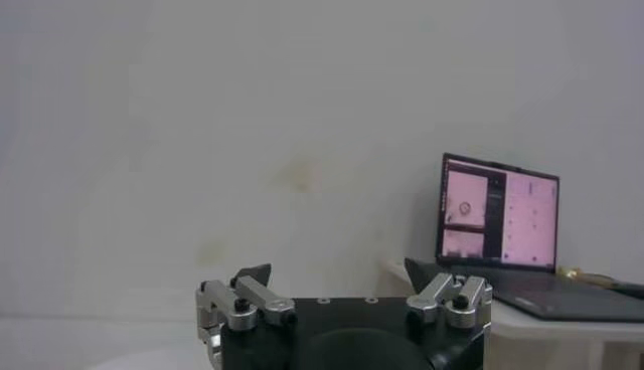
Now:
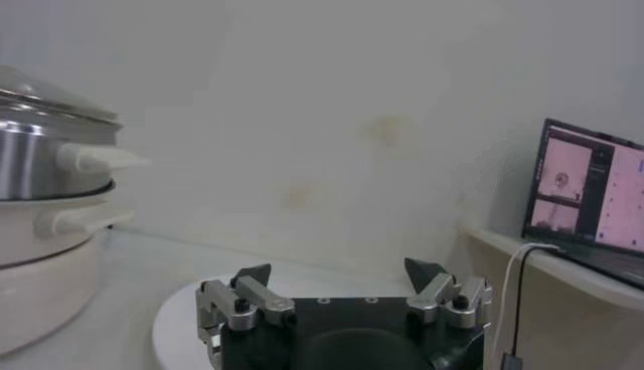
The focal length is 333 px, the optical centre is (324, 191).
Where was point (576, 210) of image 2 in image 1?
[481, 235]
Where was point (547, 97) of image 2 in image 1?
[445, 131]
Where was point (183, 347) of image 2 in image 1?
out of view
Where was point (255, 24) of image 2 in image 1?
[150, 80]
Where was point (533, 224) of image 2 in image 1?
[444, 254]
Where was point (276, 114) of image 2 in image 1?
[179, 169]
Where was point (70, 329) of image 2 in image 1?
out of view
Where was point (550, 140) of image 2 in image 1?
[450, 172]
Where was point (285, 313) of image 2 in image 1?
on the gripper
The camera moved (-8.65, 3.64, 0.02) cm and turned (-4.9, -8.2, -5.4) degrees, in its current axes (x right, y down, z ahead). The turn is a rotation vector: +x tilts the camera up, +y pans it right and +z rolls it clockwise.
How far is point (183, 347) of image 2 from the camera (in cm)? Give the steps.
Match in image 1: out of view, so can't triangulate
Depth: about 34.5 cm
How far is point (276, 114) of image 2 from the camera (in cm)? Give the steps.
Match in image 1: (179, 169)
Lens distortion: small
With the camera's turn undone = (179, 169) rotated by (4.9, 8.2, 5.4) degrees = (235, 131)
Parallax in x = 235 - 276 = -41 px
Pixels from centre = 235 - 324 = -89 px
Depth = (focal length * move right - pixels from centre * move ahead) / parallax = (333 * (-8.65) - (-89) * 0.02) / (-41) = (-2880.45 - (-1.78)) / (-41) = -2878.67 / (-41) = 70.2 cm
